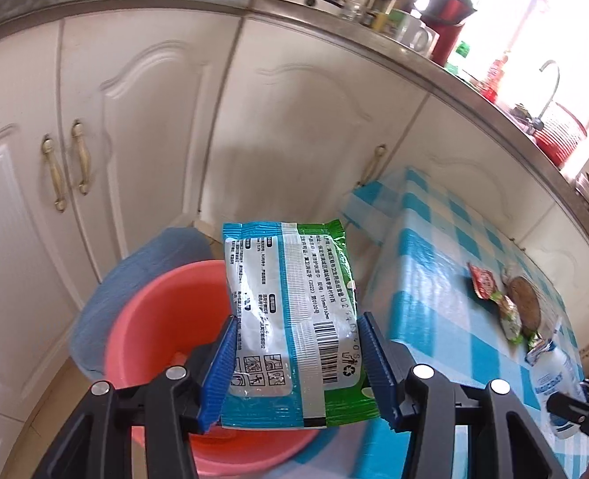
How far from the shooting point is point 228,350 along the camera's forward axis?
0.313ft

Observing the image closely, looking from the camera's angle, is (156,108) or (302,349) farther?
(156,108)

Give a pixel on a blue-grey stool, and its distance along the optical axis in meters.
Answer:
[127,281], 0.261 meters

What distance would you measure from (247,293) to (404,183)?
0.413 meters

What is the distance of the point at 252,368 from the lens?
0.335 feet

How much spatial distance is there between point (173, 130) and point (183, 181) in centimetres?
18.1

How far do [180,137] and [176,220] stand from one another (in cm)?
27.5

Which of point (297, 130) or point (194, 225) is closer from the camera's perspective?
point (297, 130)

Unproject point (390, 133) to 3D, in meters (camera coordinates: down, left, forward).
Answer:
(-0.221, -0.197, 0.506)

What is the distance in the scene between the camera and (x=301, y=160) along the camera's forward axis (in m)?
0.617

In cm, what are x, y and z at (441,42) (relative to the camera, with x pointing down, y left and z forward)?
(-62.0, -44.9, 58.4)

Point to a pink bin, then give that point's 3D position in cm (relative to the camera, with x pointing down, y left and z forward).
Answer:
[158, 316], at (8.2, 14.7, 25.9)

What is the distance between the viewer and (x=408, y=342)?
7.70 inches

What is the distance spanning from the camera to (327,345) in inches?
4.20

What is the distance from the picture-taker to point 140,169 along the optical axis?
0.466m

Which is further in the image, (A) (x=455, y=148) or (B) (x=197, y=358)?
(A) (x=455, y=148)

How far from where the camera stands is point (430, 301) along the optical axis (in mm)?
242

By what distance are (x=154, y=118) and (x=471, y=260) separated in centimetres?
58.7

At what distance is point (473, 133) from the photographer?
0.431m
